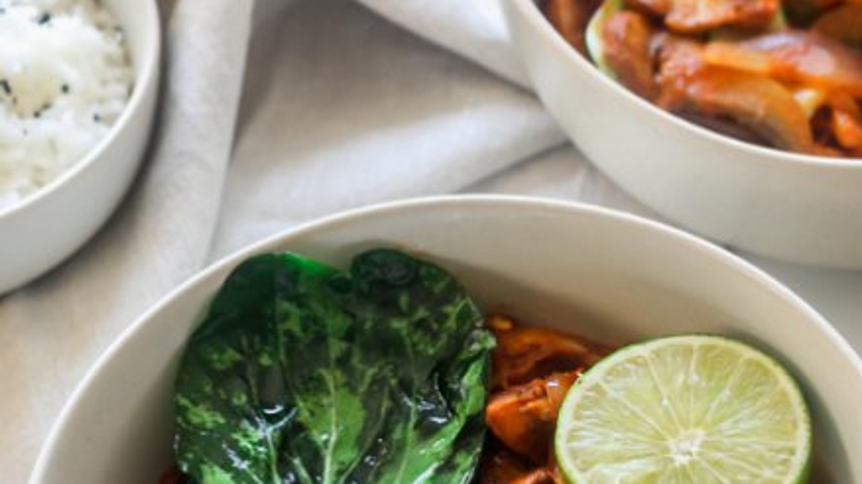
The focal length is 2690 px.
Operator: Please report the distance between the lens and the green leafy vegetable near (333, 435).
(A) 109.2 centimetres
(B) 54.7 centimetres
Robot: B
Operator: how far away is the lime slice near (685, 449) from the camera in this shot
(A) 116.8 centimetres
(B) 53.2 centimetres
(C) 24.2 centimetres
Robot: B
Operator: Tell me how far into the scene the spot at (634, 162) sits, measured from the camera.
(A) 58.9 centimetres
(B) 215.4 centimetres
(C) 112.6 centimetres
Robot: A
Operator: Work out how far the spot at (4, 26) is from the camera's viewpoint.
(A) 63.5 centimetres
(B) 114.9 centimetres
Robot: A
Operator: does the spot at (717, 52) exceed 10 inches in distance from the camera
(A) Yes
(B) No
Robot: A
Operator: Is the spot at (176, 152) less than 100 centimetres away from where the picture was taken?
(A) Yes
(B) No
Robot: A
